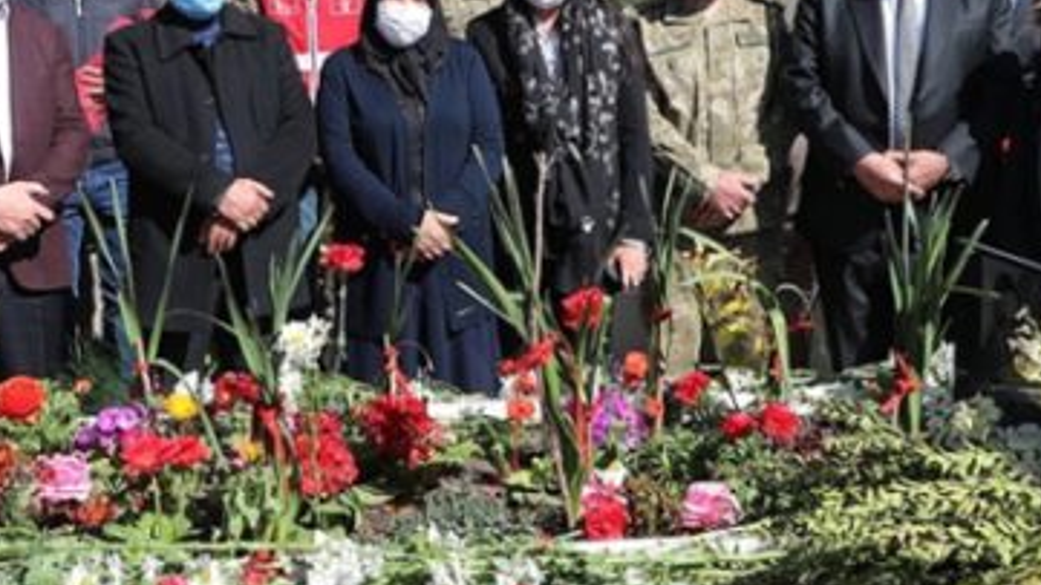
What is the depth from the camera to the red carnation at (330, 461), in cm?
312.7
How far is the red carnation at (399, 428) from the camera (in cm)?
337.3
